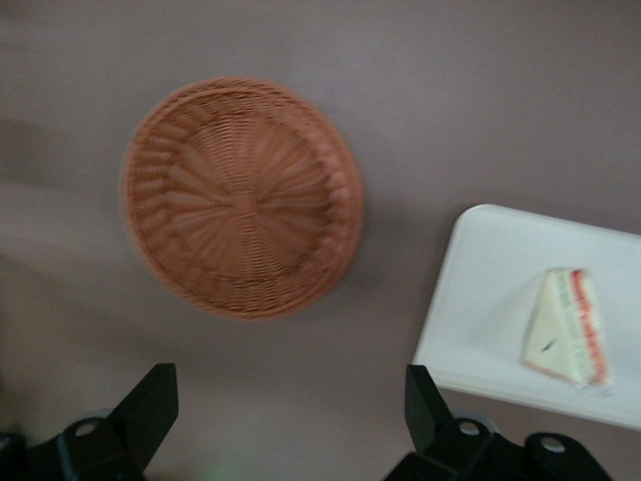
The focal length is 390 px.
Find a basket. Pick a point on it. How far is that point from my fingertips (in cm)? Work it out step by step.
Where the fingertips would meet: at (294, 370), depth ≈ 16.3 cm
Basket: at (243, 190), depth ≈ 50.3 cm
Ahead = object depth - fingertip depth = 50.3 - 16.3 = 34.0 cm
Right of the fingertips ≈ -9.1 cm
Down from the fingertips ≈ -12.3 cm
Straight-line distance = √(ahead² + right² + down²) = √(34.0² + (-9.1)² + (-12.3)²) = 37.3 cm
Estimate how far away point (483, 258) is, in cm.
50.9
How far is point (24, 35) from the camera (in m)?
0.48
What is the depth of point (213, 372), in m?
0.59
